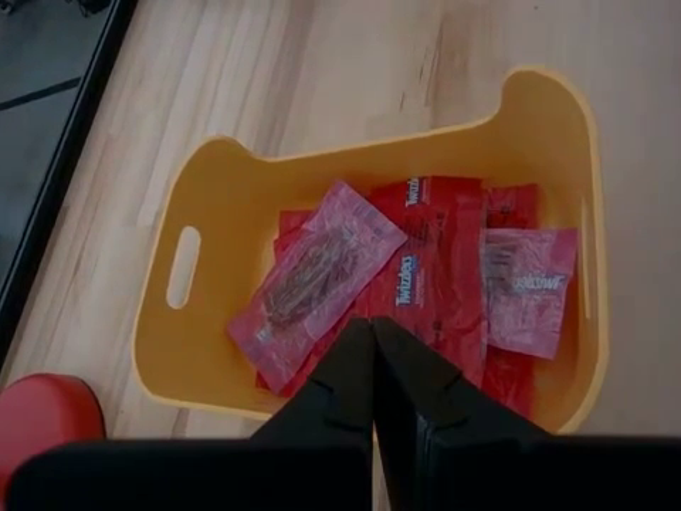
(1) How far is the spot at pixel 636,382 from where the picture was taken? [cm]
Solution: 19.3 cm
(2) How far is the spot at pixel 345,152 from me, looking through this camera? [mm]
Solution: 243 mm
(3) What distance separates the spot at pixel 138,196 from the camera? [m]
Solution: 0.404 m
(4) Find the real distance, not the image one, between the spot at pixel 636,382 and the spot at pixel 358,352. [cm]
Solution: 16.5 cm
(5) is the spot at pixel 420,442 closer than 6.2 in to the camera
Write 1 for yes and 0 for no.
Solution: 1
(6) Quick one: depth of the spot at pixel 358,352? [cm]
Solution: 8.4 cm
